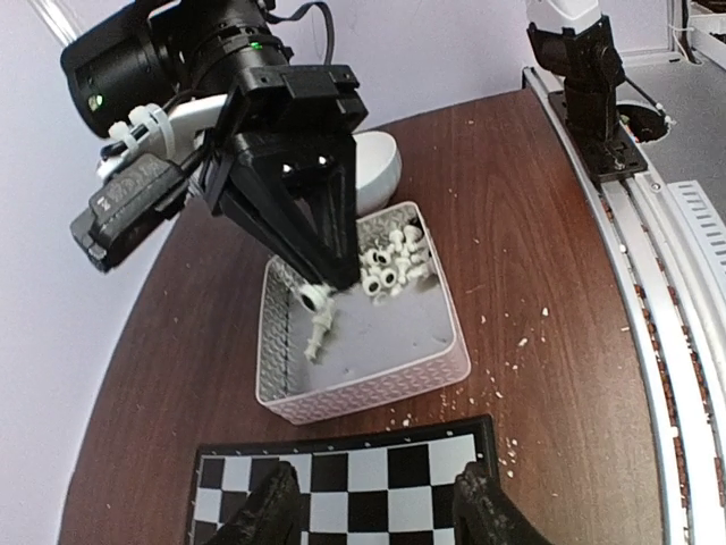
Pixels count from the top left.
Q: find the forward offset of the tray at (374, 380) from the fingertips along the gripper's pointing direction
Tell me briefly.
A: 151 millimetres forward.
